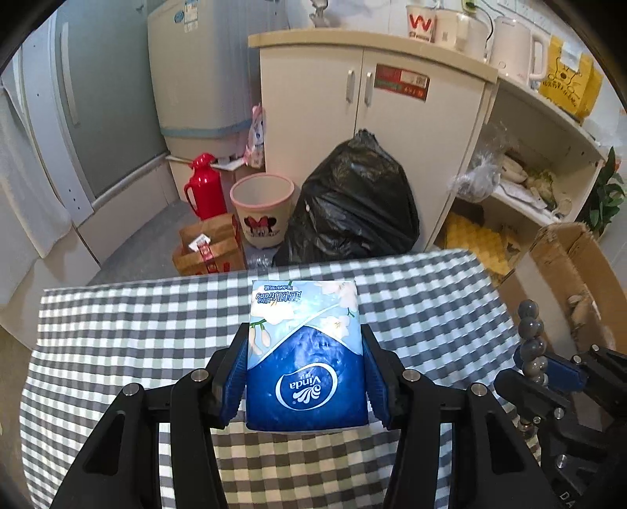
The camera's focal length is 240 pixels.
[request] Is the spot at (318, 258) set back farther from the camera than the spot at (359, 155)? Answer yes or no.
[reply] yes
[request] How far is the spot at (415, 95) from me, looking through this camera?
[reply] 46.9 centimeters
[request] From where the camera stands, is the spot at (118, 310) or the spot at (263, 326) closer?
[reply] the spot at (263, 326)
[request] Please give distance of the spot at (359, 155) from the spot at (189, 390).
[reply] 66.1 centimeters
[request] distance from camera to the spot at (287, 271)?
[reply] 23.5 centimeters
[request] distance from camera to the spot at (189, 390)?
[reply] 6.8 centimeters
